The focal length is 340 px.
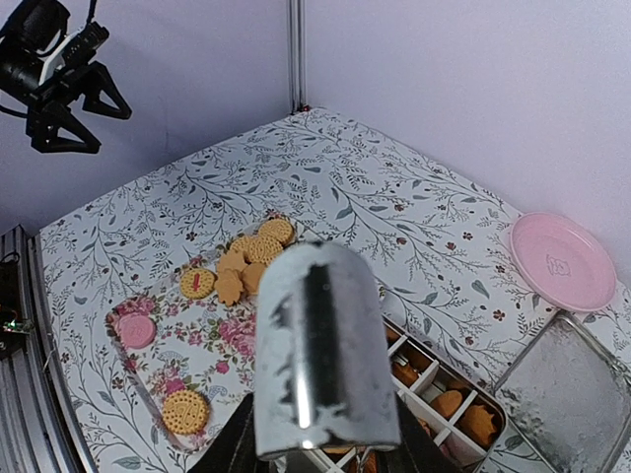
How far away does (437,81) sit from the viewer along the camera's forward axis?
54.1 centimetres

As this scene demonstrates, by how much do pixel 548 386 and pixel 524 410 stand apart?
4.8 centimetres

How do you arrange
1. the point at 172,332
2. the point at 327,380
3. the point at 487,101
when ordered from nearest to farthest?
1. the point at 327,380
2. the point at 172,332
3. the point at 487,101

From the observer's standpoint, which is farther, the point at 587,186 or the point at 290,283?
the point at 587,186

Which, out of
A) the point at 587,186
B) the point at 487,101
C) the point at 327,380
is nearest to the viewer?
the point at 327,380

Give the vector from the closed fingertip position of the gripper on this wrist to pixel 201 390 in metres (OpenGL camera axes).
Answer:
(-0.120, -0.108, -0.213)

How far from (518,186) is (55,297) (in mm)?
769

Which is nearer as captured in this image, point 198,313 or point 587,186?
point 198,313

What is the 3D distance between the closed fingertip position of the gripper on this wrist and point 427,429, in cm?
21.6

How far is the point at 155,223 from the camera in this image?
49.7 centimetres

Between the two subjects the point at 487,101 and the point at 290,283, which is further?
the point at 487,101

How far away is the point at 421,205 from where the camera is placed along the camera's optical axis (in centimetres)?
52.3

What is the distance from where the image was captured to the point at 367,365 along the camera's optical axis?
7.4 centimetres

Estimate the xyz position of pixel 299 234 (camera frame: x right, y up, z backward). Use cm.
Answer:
(-2.4, 0.0, -46.8)

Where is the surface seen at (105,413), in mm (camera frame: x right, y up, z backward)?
(-228, -193, -278)

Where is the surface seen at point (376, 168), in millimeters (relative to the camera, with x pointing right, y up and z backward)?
(109, 122, -602)

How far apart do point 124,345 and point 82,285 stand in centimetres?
14.1

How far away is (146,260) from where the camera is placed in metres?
0.439

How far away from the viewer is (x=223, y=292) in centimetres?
38.1

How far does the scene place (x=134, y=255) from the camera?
44.6 cm

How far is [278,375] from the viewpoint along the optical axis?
0.073 metres

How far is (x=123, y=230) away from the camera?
1.593 ft

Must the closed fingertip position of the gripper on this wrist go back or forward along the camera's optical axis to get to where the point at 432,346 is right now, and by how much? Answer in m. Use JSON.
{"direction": "forward", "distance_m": 0.254}

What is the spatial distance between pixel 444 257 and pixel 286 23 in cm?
64.2

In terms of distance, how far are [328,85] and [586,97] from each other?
1.857ft

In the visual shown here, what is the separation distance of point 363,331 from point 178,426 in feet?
0.937

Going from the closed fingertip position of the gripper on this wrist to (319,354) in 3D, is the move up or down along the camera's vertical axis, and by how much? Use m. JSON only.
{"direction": "up", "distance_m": 0.025}
